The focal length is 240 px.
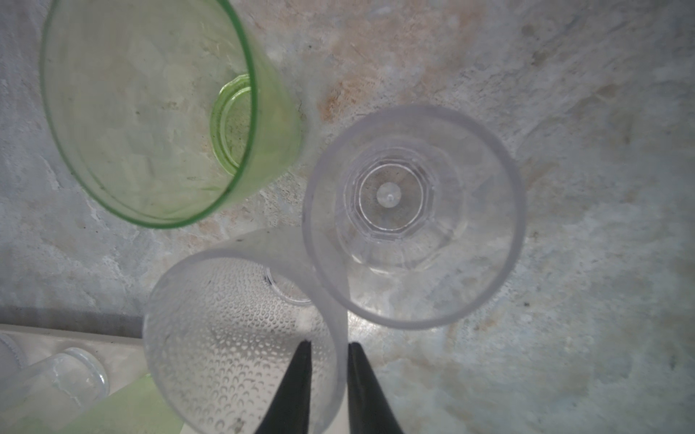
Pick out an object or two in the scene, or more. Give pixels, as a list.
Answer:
- green glass (150, 113)
- clear glass (413, 217)
- dimpled glass (226, 338)

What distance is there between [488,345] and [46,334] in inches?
13.40

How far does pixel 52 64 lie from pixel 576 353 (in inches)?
10.48

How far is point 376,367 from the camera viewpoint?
16.4cm

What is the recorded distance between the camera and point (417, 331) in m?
0.15

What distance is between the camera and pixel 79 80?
8.3 centimetres

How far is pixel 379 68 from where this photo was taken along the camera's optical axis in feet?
0.43

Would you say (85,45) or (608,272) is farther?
(608,272)

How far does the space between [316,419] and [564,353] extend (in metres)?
0.15

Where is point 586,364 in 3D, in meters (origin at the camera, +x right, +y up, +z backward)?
(0.148, -0.079, -0.140)

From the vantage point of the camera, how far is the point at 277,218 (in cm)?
15.6

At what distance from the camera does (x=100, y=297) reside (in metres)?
0.20

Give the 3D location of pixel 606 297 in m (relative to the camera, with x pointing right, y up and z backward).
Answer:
(0.150, -0.041, -0.131)

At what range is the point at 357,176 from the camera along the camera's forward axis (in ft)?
0.46

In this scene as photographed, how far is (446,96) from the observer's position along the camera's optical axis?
127mm

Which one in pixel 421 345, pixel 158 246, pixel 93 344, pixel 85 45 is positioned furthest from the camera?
pixel 93 344

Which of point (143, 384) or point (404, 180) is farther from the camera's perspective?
point (143, 384)

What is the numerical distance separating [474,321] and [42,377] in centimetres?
34.6
